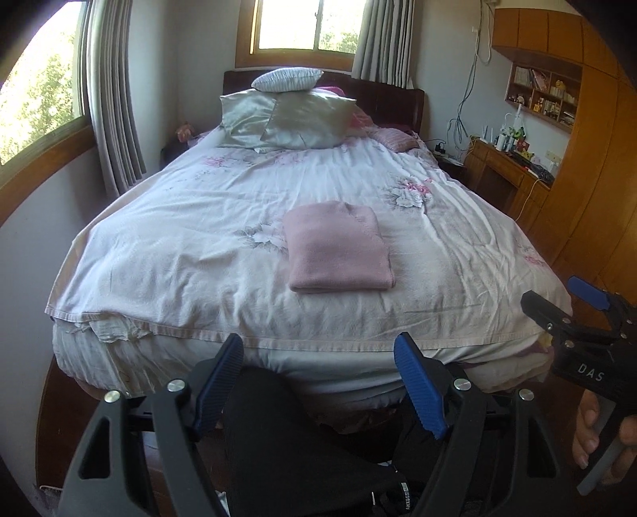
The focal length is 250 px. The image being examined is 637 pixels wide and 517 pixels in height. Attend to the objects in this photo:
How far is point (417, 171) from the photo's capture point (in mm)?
1106

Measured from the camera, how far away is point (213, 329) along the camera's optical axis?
1.436 feet

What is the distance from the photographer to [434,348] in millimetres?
477

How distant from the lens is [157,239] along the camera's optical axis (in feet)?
1.622

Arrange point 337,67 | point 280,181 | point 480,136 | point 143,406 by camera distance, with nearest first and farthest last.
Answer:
1. point 143,406
2. point 280,181
3. point 337,67
4. point 480,136

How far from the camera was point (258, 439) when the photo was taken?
29.4 cm

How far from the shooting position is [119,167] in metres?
0.954

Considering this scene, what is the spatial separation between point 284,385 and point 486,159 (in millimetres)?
2611

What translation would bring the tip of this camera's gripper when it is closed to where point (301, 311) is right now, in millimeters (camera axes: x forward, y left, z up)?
(334, 31, -44)

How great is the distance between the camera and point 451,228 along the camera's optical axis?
28.18 inches

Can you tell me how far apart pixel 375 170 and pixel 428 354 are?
2.742ft

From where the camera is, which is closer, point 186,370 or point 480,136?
point 186,370

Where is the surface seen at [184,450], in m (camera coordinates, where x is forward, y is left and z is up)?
(0.047, 0.038, -0.051)

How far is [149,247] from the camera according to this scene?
0.469 m

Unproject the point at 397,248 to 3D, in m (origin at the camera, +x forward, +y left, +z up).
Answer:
(0.599, -0.204, 0.055)

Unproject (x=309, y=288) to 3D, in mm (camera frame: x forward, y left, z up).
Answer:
(475, 16, -35)

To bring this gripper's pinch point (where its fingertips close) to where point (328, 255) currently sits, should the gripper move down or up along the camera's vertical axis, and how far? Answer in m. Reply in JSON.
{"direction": "up", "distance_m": 0.065}

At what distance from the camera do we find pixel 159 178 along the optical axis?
762 millimetres

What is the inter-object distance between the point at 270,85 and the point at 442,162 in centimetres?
165.3

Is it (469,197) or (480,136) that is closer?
(469,197)

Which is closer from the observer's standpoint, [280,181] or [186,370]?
[186,370]

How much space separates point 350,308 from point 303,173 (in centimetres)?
60.4

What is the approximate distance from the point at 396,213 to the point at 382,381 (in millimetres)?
497

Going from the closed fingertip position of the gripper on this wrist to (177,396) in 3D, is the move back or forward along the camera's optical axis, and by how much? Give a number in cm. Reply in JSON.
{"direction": "back", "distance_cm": 6.3}

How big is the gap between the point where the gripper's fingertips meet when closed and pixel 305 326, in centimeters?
33.8

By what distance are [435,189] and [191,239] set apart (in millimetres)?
923

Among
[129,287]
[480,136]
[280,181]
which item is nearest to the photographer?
[129,287]
